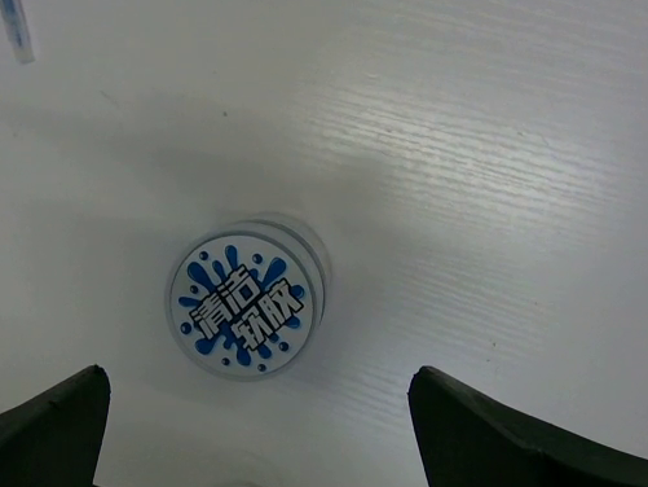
In the gripper's forward direction, the gap from the tips to the blue-capped jar near (x=248, y=286) measures fifty-four millimetres.
The side-to-side move that centers the gripper on the blue-capped jar near (x=248, y=286) is four millimetres to the left.
